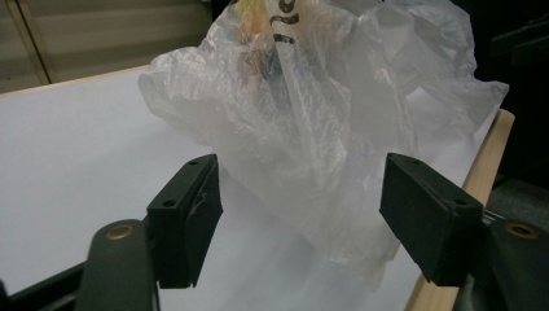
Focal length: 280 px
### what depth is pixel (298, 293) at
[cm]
18.6 centimetres

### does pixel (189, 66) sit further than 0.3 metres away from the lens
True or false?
False

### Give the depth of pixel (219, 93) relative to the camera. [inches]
7.1 inches

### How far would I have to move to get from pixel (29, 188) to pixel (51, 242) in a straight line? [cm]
7.4 centimetres

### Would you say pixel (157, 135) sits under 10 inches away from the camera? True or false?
False

